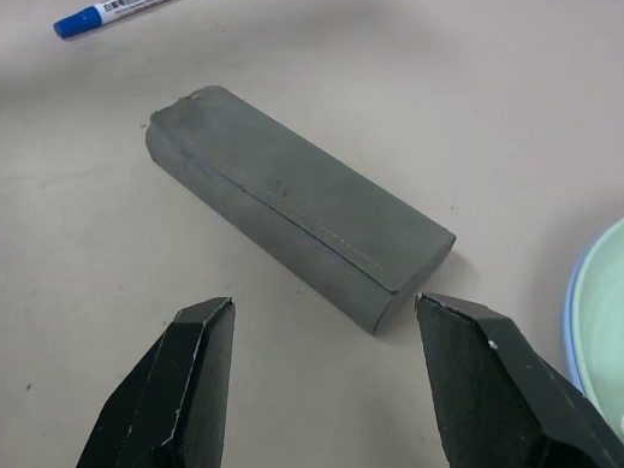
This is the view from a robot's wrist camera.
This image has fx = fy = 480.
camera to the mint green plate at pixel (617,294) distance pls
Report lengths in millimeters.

191 millimeters

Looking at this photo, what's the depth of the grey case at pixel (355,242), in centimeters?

18.1 centimeters

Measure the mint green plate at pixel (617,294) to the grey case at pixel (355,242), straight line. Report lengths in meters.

0.111 meters

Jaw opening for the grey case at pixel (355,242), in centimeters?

5.0 centimeters

